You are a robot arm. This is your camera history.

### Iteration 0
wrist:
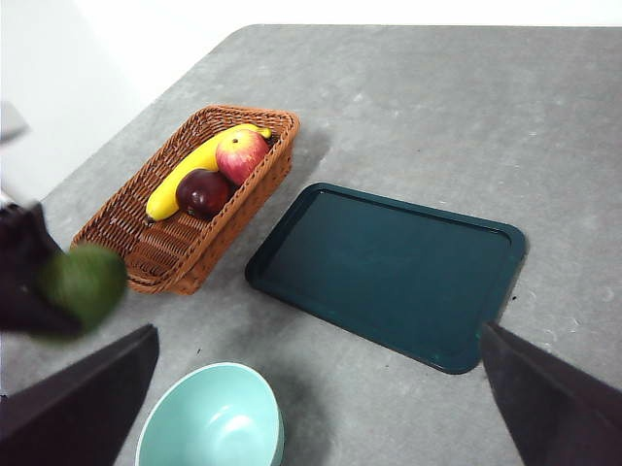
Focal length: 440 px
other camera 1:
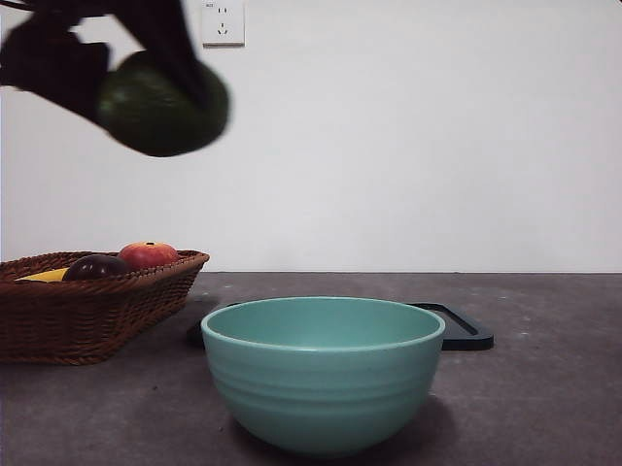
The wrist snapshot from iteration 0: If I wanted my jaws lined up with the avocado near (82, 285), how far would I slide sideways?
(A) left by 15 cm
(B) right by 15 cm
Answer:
A

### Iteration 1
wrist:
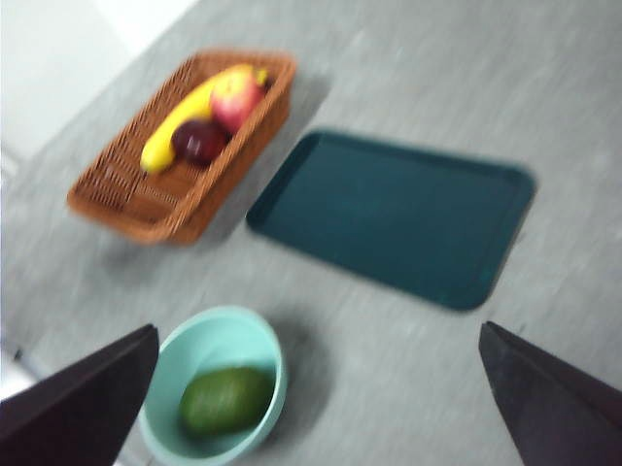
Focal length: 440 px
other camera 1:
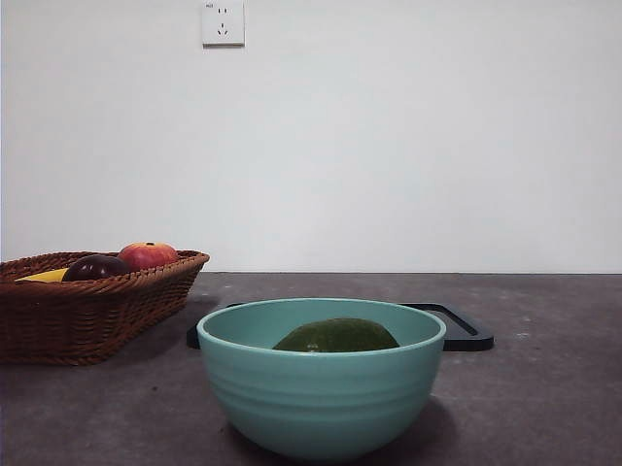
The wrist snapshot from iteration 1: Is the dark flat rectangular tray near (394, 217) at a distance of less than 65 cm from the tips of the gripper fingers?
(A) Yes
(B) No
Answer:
A
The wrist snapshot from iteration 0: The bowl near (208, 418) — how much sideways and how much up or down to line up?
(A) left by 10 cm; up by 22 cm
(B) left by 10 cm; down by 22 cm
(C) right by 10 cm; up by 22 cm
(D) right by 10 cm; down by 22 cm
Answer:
B
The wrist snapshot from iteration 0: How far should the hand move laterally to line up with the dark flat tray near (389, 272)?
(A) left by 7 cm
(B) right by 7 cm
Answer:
B
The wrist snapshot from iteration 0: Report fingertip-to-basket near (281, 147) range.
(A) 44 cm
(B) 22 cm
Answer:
A
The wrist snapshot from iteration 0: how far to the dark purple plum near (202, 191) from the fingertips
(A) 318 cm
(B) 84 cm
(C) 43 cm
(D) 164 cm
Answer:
C
